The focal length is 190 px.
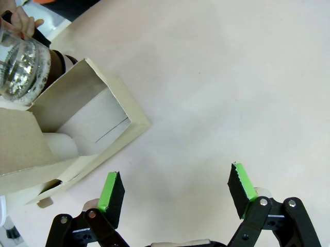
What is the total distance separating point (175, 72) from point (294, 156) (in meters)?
0.203

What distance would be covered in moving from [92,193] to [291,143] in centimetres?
29.6

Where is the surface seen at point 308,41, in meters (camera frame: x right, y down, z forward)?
(0.236, -0.140, 0.218)

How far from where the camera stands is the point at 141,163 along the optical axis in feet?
0.803

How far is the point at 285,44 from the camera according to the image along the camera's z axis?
0.737ft

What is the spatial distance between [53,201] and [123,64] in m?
0.255

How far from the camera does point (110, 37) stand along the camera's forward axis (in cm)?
26.3

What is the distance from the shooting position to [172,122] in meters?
0.242

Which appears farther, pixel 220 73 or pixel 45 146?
pixel 220 73

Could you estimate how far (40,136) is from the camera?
16.5cm

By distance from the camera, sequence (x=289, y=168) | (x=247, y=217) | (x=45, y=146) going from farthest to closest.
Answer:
1. (x=289, y=168)
2. (x=45, y=146)
3. (x=247, y=217)

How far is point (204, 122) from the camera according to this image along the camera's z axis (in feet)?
0.776

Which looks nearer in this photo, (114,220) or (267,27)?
(114,220)

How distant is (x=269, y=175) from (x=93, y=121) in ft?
0.844

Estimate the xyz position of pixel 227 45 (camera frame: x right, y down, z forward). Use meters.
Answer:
(0.089, -0.114, 0.238)

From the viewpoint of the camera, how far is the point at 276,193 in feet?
0.707

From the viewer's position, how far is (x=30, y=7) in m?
1.468
